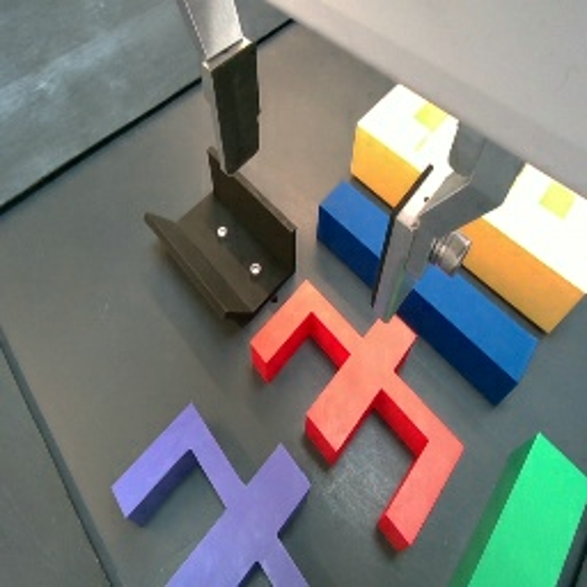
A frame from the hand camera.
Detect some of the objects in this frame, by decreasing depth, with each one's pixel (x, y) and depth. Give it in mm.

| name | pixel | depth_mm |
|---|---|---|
| black metal bracket | [235, 246] | 362 |
| yellow block | [397, 138] | 360 |
| yellow block | [558, 198] | 324 |
| yellow block | [533, 287] | 310 |
| blue rectangular block | [491, 351] | 277 |
| red plastic block | [365, 381] | 274 |
| purple plastic block | [246, 535] | 228 |
| green block | [528, 526] | 225 |

